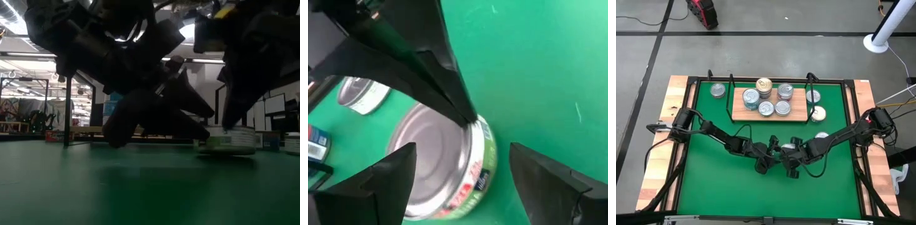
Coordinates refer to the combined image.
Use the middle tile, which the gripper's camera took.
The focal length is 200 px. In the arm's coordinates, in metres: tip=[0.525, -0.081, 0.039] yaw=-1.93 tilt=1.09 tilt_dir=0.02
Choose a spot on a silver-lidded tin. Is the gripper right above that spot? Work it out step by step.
Silver-lidded tin: at (441, 166)
Spot straight below the gripper: (471, 153)
Gap right in the image ≈ -0.021 m
Gap up in the image ≈ -0.001 m
Image right, in the arm's axes = (cos(yaw), sin(yaw)) = (cos(-1.93), sin(-1.93)) = (-0.352, -0.936)
Image up, in the arm's axes = (-sin(yaw), cos(yaw)) = (0.936, -0.352)
Move = gap right * image right + gap up * image up = -0.021 * (-0.352, -0.936) + (-0.001) * (0.936, -0.352) = (0.006, 0.020) m
New position = tip + move = (0.525, -0.081) + (0.006, 0.020) = (0.531, -0.061) m
Distance to move = sqrt(0.006^2 + 0.020^2) = 0.021 m
Lined up (within 0.02 m)? 0.021 >= 0.02, so no
